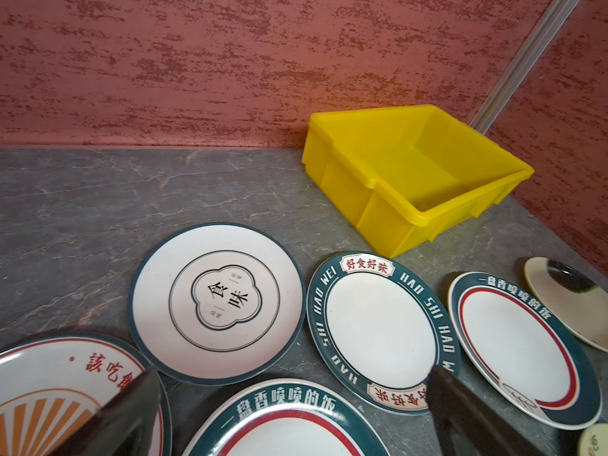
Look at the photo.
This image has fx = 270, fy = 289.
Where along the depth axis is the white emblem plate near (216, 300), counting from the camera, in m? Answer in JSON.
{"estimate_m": 0.289}
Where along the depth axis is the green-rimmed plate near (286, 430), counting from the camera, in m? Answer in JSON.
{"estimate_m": 0.230}
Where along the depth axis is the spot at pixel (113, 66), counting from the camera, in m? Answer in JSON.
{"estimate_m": 0.377}
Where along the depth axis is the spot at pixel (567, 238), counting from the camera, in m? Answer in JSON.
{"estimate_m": 0.629}
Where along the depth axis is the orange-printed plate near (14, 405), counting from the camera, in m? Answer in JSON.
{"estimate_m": 0.196}
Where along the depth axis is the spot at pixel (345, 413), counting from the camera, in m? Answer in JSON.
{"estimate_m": 0.243}
